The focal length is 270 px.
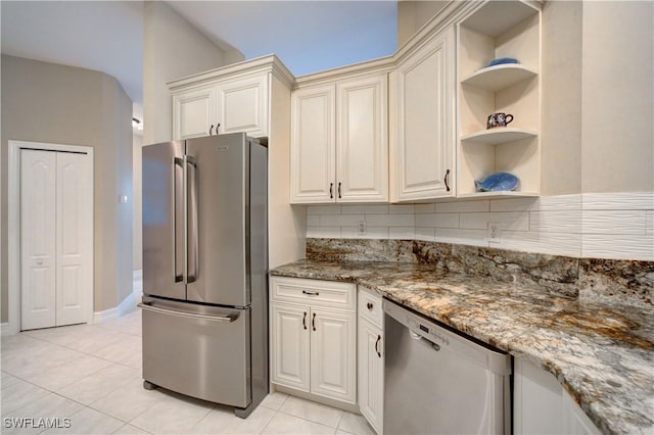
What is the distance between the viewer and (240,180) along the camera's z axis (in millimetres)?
1721

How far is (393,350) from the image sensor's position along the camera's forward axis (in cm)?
136

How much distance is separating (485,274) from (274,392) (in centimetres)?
167

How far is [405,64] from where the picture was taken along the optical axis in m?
1.87

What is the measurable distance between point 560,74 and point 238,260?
1986mm

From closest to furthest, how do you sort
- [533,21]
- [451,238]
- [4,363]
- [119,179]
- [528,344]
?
[528,344] → [533,21] → [451,238] → [4,363] → [119,179]

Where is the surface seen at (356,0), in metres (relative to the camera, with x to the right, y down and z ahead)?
(0.24, -1.79, 2.25)

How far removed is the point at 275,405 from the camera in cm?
186

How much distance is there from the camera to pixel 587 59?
122 cm

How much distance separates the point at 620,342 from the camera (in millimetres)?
807

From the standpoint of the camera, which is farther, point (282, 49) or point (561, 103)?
point (282, 49)

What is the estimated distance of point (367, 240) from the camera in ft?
7.78

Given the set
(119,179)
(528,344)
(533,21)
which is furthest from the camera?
(119,179)

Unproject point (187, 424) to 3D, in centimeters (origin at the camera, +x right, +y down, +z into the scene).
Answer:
(-86, 128, 169)

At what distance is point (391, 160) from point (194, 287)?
164cm

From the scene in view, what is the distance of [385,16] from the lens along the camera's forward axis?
2.41 meters

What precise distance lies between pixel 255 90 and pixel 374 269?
5.23 feet

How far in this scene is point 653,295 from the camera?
109cm

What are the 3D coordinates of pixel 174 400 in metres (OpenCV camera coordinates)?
(-1.07, 1.29, 1.91)

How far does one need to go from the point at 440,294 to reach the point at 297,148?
5.13ft

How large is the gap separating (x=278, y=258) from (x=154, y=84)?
1.70 metres

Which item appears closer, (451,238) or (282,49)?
(451,238)
